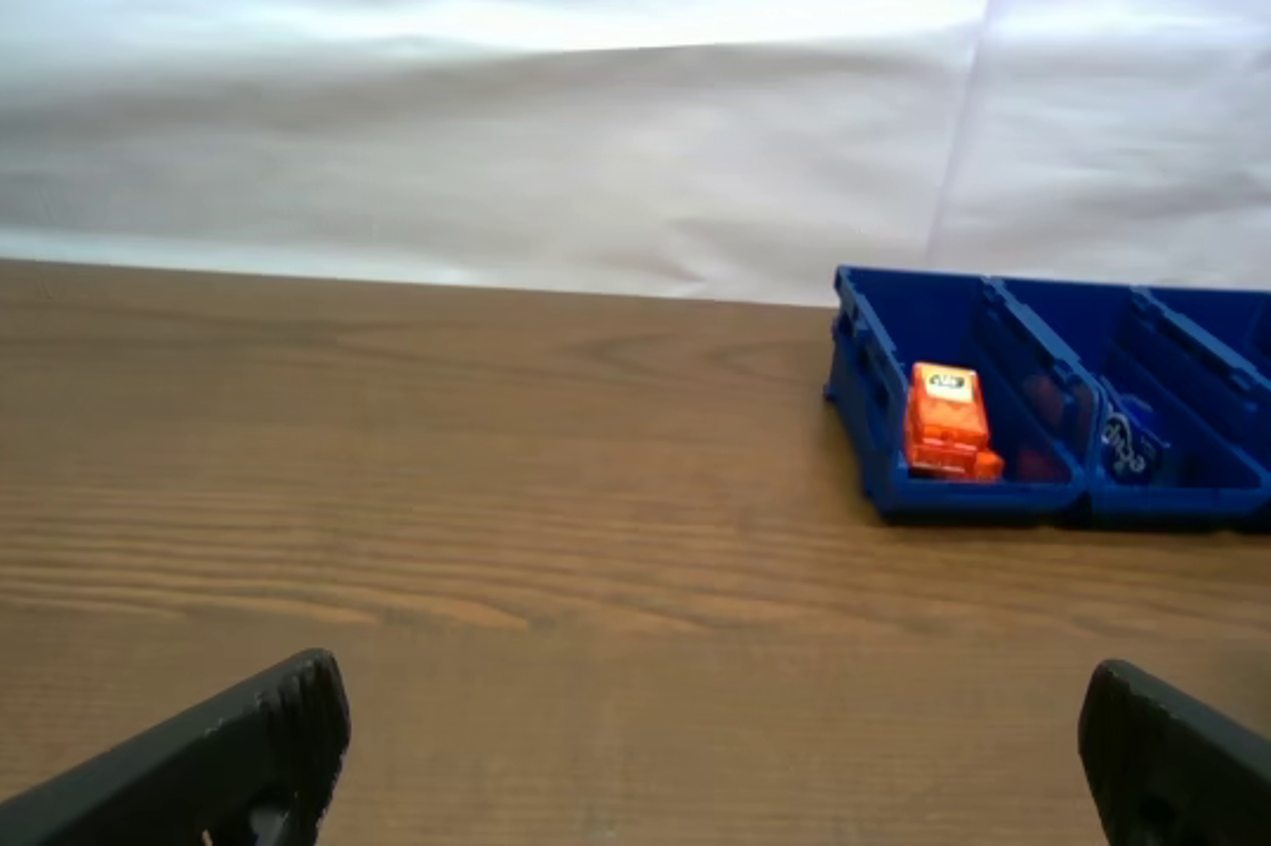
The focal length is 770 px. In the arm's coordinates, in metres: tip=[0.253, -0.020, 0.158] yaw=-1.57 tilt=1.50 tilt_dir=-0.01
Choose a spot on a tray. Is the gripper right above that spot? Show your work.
Tray: pixel (1187, 498)
Going straight down, the gripper lands: below the picture
Gap right in the picture ≈ 0.243 m
Gap up in the picture ≈ 0.258 m
Picture right, in the arm's axes = (cos(yaw), sin(yaw)) = (cos(-1.57), sin(-1.57)) = (0.001, -1.000)
Picture up, in the arm's axes = (-sin(yaw), cos(yaw)) = (1.000, 0.001)
Move = gap right * picture right + gap up * picture up = 0.243 * (0.001, -1.000) + 0.258 * (1.000, 0.001) = (0.258, -0.243) m
Target = tip + move = (0.253, -0.020) + (0.258, -0.243) = (0.511, -0.263) m
Distance to move = sqrt(0.258^2 + (-0.243)^2) = 0.354 m
Lined up (within 0.02 m)? 0.354 >= 0.02, so no
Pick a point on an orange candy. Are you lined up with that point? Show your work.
Orange candy: pixel (951, 423)
Going straight down, the gripper lands: below the picture
Gap right in the picture ≈ 0.128 m
Gap up in the picture ≈ 0.290 m
Picture right, in the arm's axes = (cos(yaw), sin(yaw)) = (cos(-1.57), sin(-1.57)) = (0.001, -1.000)
Picture up, in the arm's axes = (-sin(yaw), cos(yaw)) = (1.000, 0.001)
Move = gap right * picture right + gap up * picture up = 0.128 * (0.001, -1.000) + 0.290 * (1.000, 0.001) = (0.290, -0.128) m
Target = tip + move = (0.253, -0.020) + (0.290, -0.128) = (0.543, -0.148) m
Distance to move = sqrt(0.290^2 + (-0.128)^2) = 0.317 m
Lined up (within 0.02 m)? 0.317 >= 0.02, so no
